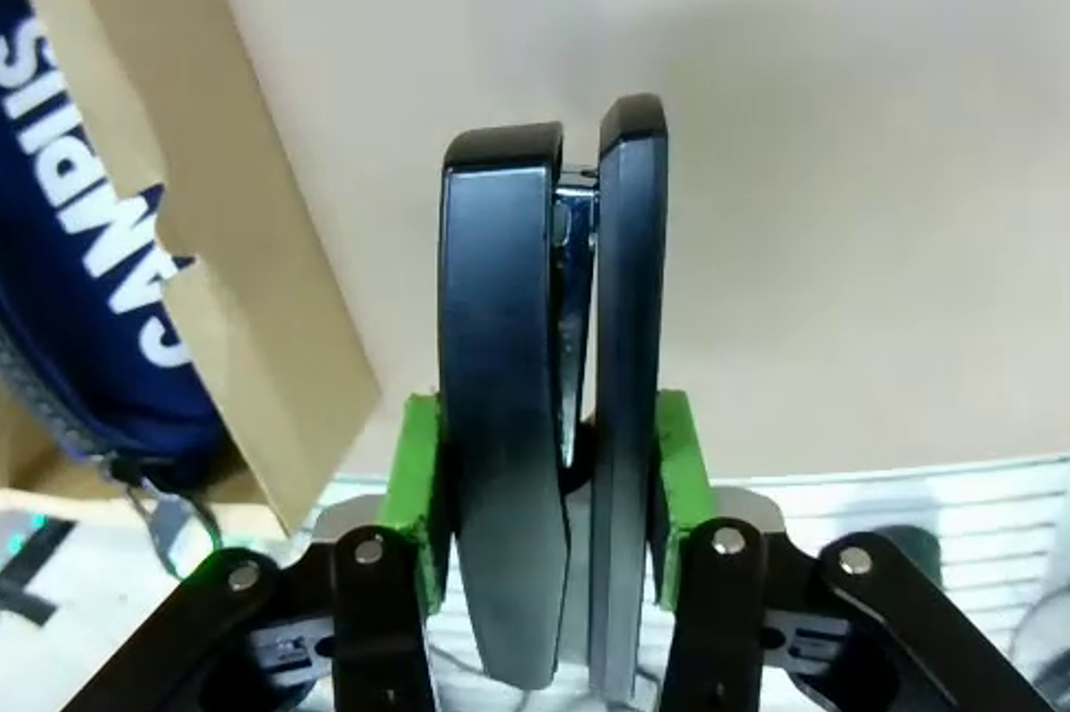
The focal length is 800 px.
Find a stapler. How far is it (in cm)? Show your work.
Pixel: (550, 343)
Edge pixels: (441, 390), (654, 398)
Span in the image = √((654 - 441)² + (398 - 390)²) = 213 px
Physical span ≈ 3.3 cm
Distance = focal length · physical span / span in the image = 800 · 3.3 / 213 = 12.4 cm
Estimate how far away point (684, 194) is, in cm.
25.8
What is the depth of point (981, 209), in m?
0.23
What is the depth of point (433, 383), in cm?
32.5
